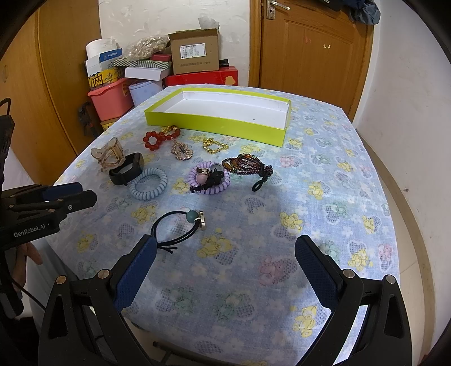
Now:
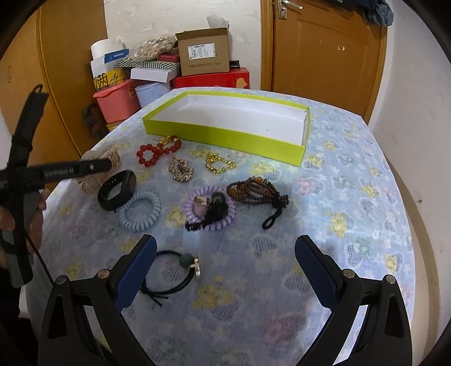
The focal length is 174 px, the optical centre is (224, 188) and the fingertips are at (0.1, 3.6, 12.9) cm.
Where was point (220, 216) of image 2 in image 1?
[218, 182]
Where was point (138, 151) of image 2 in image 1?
[144, 137]
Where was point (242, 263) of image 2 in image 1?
[237, 217]
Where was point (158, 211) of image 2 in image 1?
[165, 182]
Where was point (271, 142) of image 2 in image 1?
[257, 127]
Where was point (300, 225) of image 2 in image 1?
[283, 190]
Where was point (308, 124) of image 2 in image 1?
[289, 113]
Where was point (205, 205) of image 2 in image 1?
[205, 173]
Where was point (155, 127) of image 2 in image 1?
[156, 118]
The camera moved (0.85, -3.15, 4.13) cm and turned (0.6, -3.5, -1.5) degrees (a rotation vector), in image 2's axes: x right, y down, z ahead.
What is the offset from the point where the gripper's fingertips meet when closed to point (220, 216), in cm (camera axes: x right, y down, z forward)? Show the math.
Same point in image 1: (218, 182)
Lens distortion: small
With the camera's turn undone = (218, 182) rotated by (-0.6, 3.5, 1.5) degrees = (229, 184)
Shift in y = 184 - 216 = -32 px
Pixels from centre = 184 - 188 = -4 px
Depth = (focal length * move down - pixels from centre * move ahead) / shift = (174 * (-3.15) - (-4) * 4.13) / (-32) = (-548.1 - (-16.52)) / (-32) = -531.58 / (-32) = 16.6 cm
Right of the camera = (x - centre x) * depth / focal length = (220 - 224) * 16.6 / 174 = -0.4 cm
Down from the camera = (y - centre y) * depth / focal length = (216 - 188) * 16.6 / 174 = 2.7 cm
Offset = (right, down, depth) - fingertips = (-0.4, 2.7, 16.6) - (0.1, 3.6, 12.9) = (-0.5, -0.9, 3.7) cm
Would the fingertips close on that exact spot? no
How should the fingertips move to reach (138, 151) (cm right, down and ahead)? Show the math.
Same point in image 1: (144, 137)
Lens distortion: noticeable, but triangulation still works here
With the camera's turn undone = (144, 137) rotated by (-0.6, 3.5, 1.5) degrees = (158, 138)
Shift in x = 158 - 138 = 20 px
Pixels from centre = 158 - 224 = -66 px
Depth = (focal length * move right - pixels from centre * move ahead) / shift = (174 * 0.85 - (-66) * 4.13) / 20 = (147.9 - (-272.58)) / 20 = 420.48 / 20 = 21.0 cm
Right of the camera: about -11.6 cm
Down from the camera: about -5.0 cm
Offset = (right, down, depth) - fingertips = (-11.6, -5.0, 21.0) - (0.1, 3.6, 12.9) = (-11.7, -8.6, 8.1) cm
Would the fingertips close on that exact spot? no
